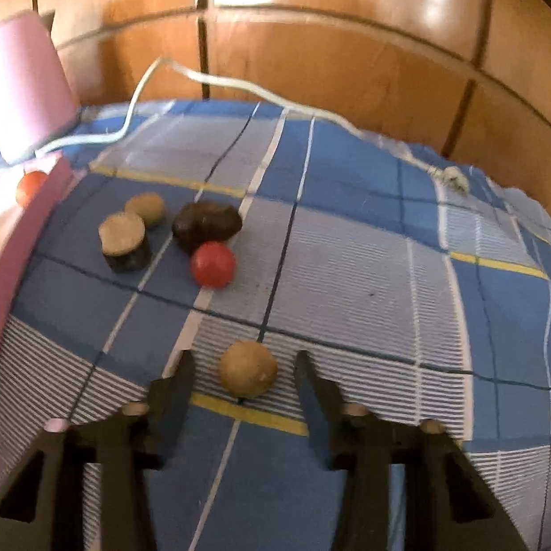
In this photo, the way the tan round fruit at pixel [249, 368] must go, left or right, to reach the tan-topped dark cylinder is left.
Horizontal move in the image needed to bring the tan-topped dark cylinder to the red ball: right.
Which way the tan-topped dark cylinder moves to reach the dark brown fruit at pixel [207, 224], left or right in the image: right.
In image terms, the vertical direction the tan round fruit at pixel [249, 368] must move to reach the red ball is up.
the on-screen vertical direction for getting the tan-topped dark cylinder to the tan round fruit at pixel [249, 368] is down
